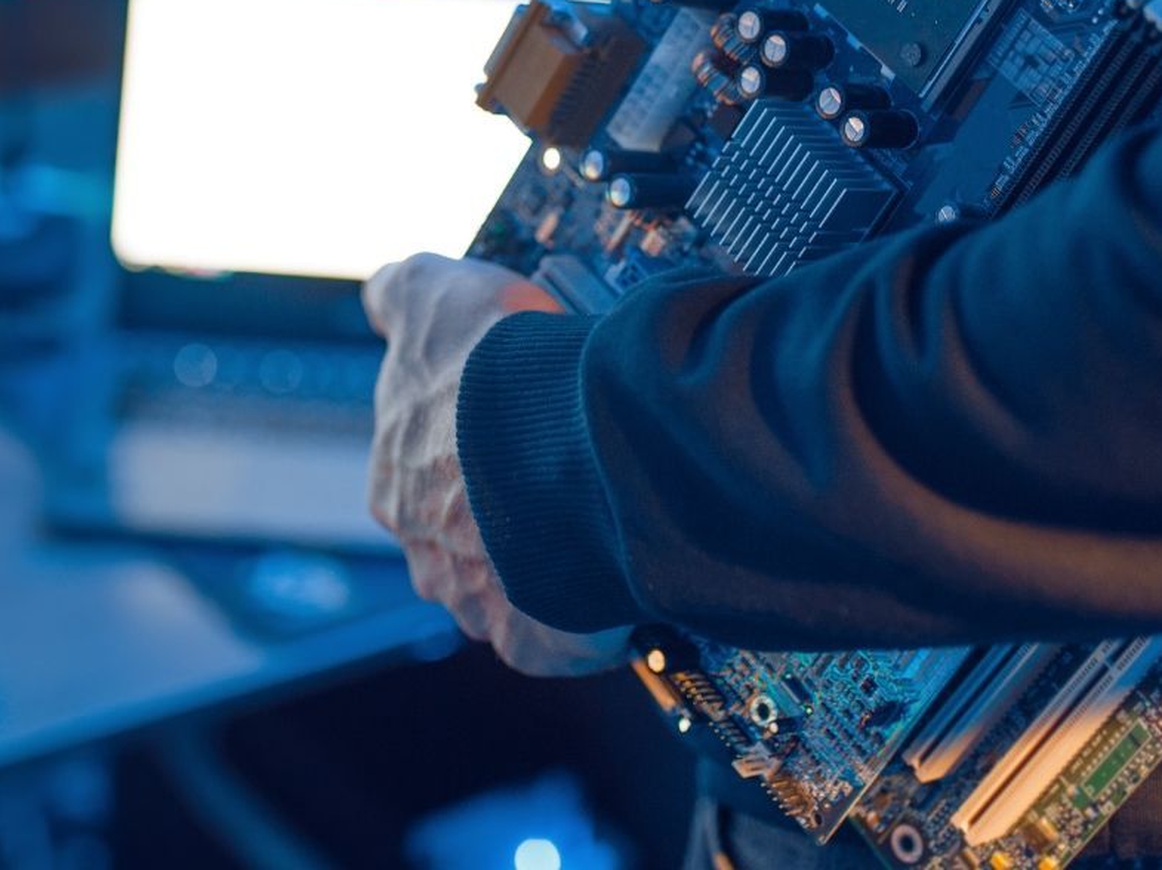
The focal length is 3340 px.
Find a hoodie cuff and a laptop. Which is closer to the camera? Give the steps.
Hoodie cuff: pixel (541, 475), depth ~ 96.8 cm
Laptop: pixel (271, 246), depth ~ 152.6 cm
Comparison: 96.8 < 152.6
Closer to the camera: hoodie cuff
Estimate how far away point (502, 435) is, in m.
0.979
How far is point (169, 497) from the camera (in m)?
1.379
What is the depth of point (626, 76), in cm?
108.0
